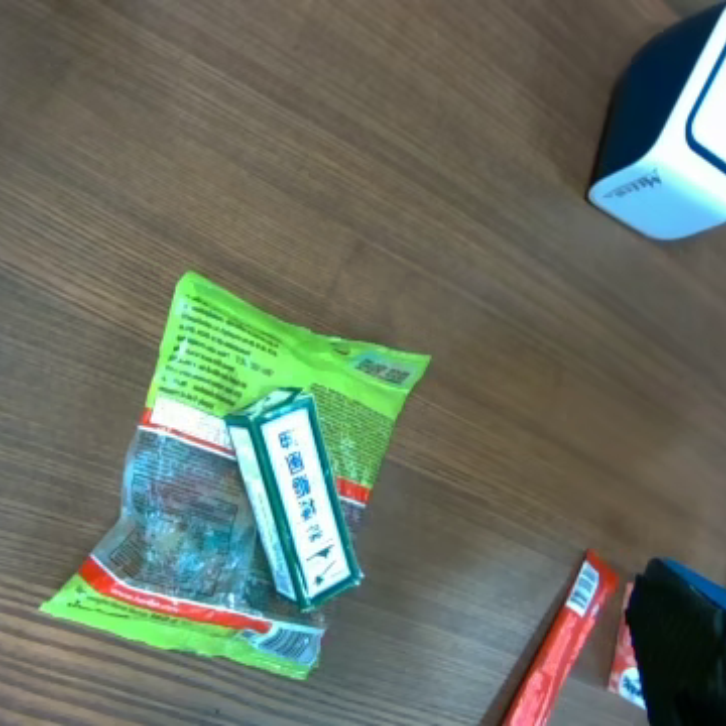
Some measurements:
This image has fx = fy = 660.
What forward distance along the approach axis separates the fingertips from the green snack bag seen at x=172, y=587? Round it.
14 cm

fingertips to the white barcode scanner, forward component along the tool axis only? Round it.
33 cm

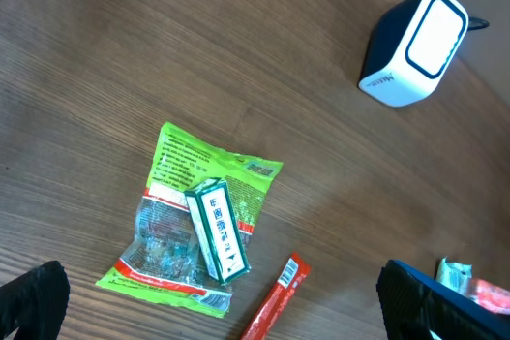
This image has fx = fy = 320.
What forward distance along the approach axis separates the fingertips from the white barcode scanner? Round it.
34 cm

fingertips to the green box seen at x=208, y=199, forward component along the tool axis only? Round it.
17 cm

